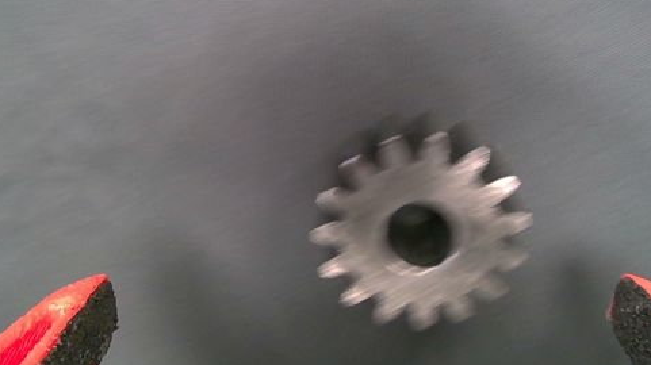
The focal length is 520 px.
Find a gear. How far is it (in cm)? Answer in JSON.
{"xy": [420, 231], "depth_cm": 12.1}
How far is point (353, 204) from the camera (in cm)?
10.9
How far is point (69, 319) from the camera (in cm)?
8.1
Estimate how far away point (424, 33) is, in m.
0.115
